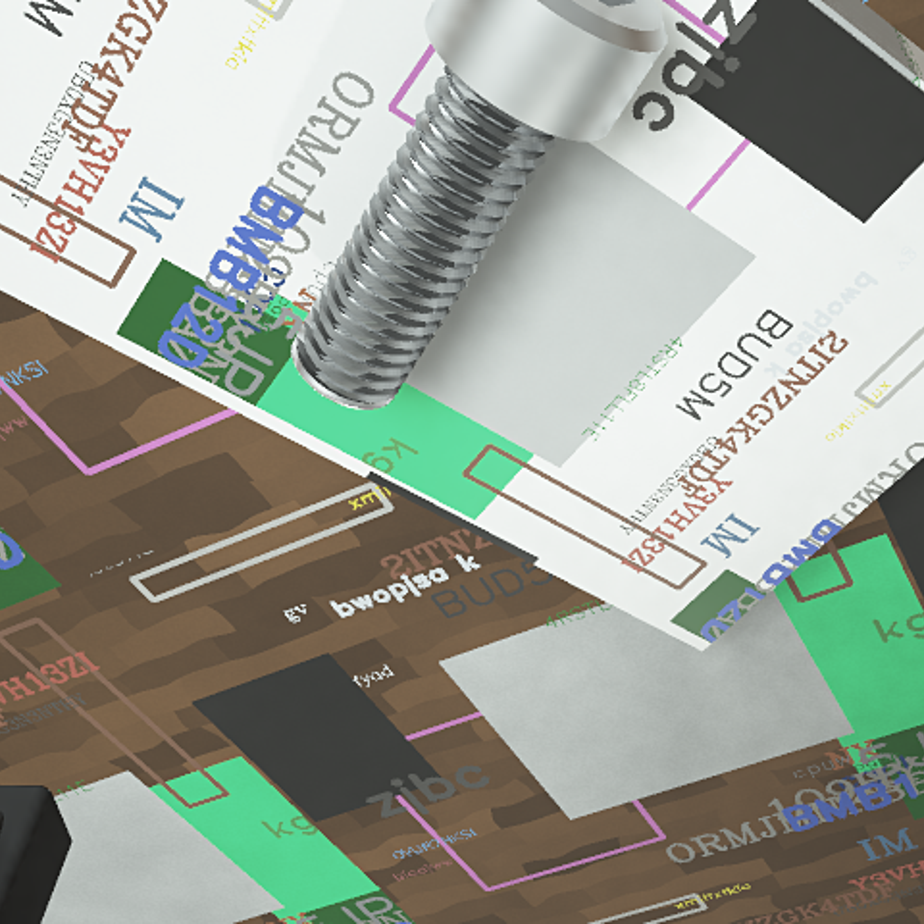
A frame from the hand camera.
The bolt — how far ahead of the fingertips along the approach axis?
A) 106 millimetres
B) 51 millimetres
A)
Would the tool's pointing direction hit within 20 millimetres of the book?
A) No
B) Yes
A)
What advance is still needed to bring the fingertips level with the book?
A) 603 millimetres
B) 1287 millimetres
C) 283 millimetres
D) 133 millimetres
D)
